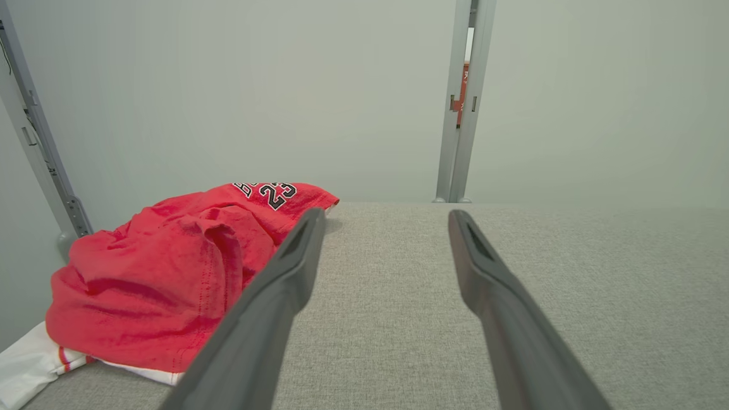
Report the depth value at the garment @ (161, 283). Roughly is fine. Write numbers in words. twenty-four centimetres
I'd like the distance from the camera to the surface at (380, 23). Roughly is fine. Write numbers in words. sixty-three centimetres
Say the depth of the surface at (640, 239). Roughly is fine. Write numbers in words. thirty-eight centimetres
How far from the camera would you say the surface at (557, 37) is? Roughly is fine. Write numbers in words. sixty-three centimetres
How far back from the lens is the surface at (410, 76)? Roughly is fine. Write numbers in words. sixty-seven centimetres
